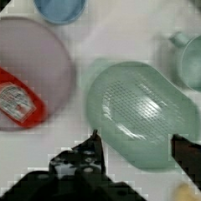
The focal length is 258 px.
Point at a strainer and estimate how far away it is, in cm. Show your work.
Location: (141, 109)
Opposite edges: (112, 148), (170, 82)
Size in the image = sqrt((170 - 112)^2 + (148 - 82)^2) = 88 px
Real size ≈ 17.9 cm
Distance = focal length * real size / size in the image = 258 * 17.9 / 88 = 52.5 cm
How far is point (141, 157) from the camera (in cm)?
52.7
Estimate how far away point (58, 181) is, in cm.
10.8
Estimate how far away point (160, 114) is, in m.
0.541
